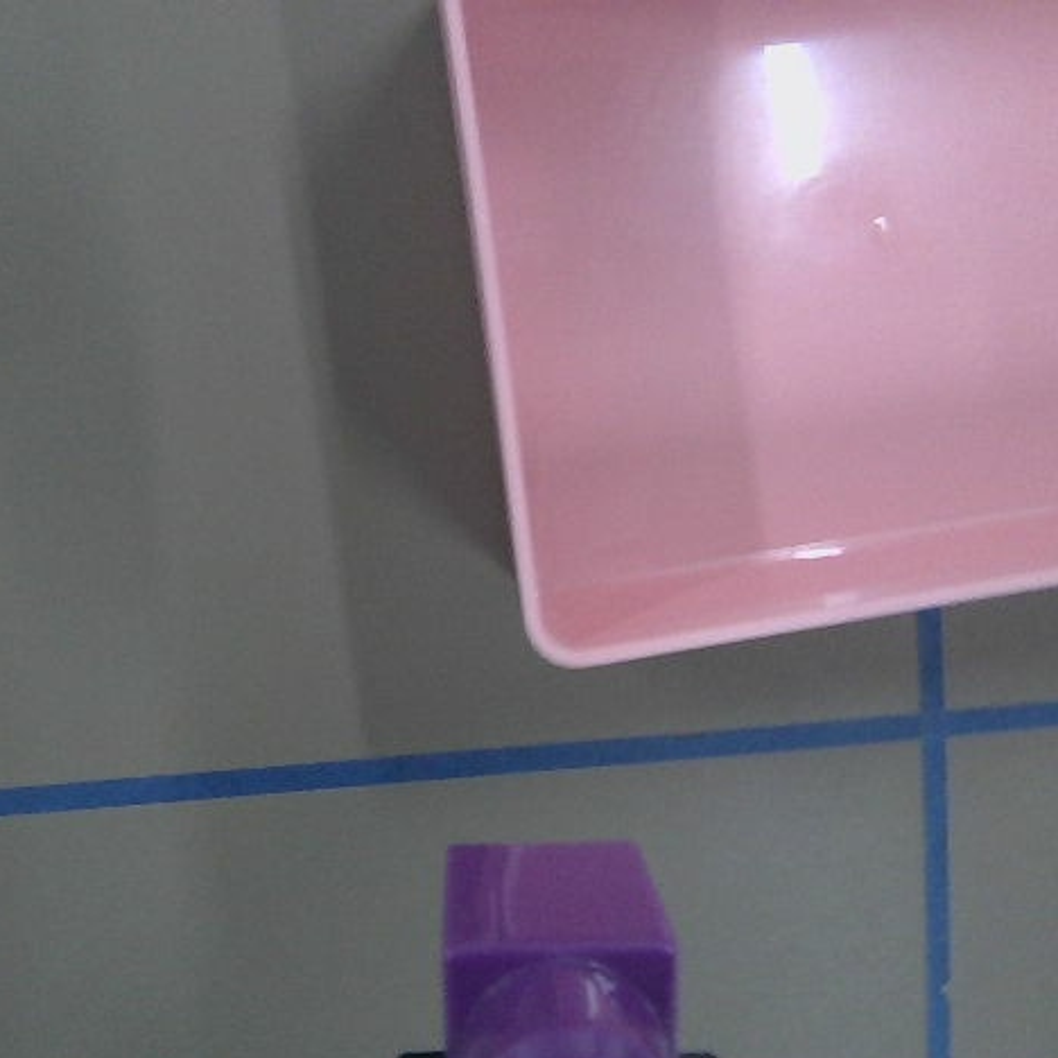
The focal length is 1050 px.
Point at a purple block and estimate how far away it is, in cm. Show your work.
Location: (557, 928)
Edge pixels: (446, 964), (674, 964)
Size in the image = 674 - 446 = 228 px
Real size ≈ 3.5 cm
Distance from the camera = focal length × real size / size in the image = 1050 × 3.5 / 228 = 16.1 cm
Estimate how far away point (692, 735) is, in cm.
40.1
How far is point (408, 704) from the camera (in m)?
0.392
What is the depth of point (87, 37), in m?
0.371
